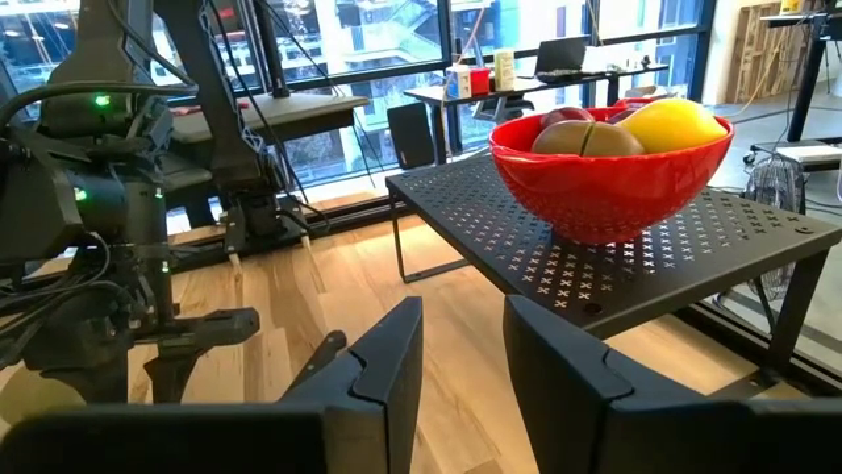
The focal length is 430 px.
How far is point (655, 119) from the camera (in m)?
0.254
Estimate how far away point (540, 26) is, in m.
3.603
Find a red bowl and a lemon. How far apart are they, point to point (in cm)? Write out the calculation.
Red bowl: at (600, 196), depth ≈ 23.8 cm
Lemon: at (674, 125), depth ≈ 24.9 cm
Offset across the image ≈ 6.4 cm
Depth offset = 24.9 - 23.8 = 1.1 cm
Straight-line distance = sqrt(offset across the image^2 + depth offset^2) = sqrt(6.4^2 + 1.1^2) = 6.5 cm
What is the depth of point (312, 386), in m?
0.062
